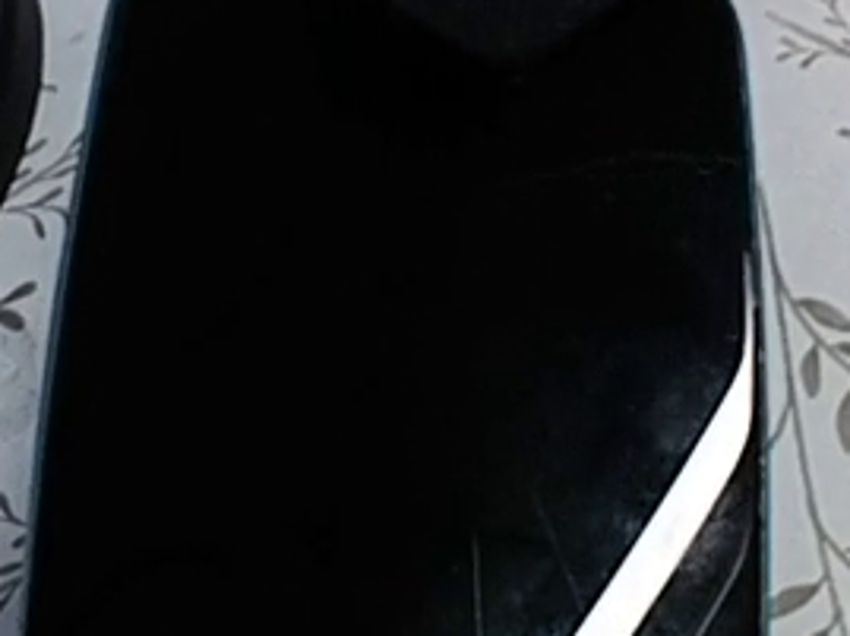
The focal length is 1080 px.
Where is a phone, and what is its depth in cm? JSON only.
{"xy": [383, 419], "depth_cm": 10.0}
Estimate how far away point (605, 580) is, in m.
0.095
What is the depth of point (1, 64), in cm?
16.9
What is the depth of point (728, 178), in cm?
10.7
